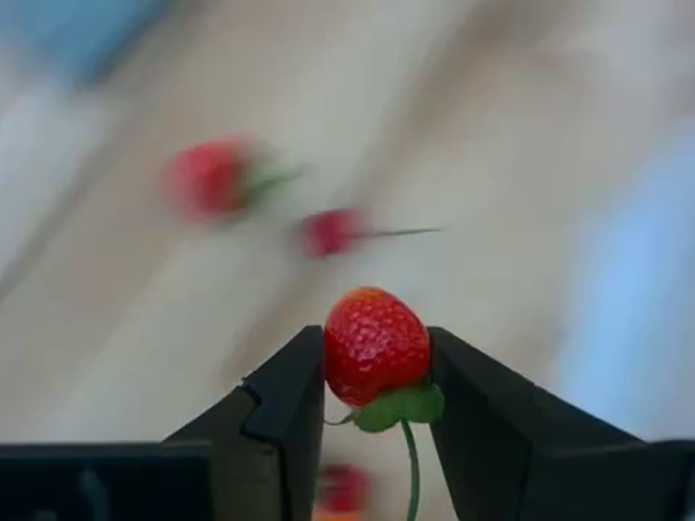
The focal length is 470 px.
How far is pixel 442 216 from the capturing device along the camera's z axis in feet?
0.739

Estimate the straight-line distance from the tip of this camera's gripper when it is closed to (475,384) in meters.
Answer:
0.037

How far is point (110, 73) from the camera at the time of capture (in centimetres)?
19.7

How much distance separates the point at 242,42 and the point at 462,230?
13.3cm

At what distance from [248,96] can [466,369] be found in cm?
17.0

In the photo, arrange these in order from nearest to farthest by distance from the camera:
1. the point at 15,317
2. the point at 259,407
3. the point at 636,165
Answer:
the point at 259,407 → the point at 15,317 → the point at 636,165

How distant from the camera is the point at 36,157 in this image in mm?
189

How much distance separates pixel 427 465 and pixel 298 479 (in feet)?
0.551

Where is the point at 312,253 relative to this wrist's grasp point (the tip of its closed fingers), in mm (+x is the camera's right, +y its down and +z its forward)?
(-22, -23, 102)

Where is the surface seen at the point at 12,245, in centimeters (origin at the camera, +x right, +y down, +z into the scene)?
(-13.8, -0.6, 18.6)

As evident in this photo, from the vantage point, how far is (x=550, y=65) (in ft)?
0.790

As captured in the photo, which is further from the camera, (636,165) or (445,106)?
(636,165)

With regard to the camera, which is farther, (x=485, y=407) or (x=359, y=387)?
(x=359, y=387)

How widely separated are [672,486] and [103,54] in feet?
0.739

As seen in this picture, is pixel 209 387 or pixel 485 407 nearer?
pixel 485 407

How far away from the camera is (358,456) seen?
0.212 m

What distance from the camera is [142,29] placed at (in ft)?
0.657

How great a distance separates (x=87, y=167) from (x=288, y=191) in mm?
86

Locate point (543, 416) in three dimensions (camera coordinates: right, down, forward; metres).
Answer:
(0.027, 0.022, 0.066)

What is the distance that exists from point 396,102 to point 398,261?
75mm

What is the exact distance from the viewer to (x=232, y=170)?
0.206 m

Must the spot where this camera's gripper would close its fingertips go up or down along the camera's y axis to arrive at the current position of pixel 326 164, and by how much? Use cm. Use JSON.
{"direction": "up", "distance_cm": 6.4}

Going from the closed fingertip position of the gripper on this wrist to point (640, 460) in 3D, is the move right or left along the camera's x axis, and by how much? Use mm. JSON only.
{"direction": "right", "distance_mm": 20}

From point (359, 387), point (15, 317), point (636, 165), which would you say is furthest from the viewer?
point (636, 165)

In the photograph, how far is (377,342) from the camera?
9.5cm

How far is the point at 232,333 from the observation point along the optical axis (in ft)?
0.666

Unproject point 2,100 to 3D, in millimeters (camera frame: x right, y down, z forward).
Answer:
(-143, -66, 187)
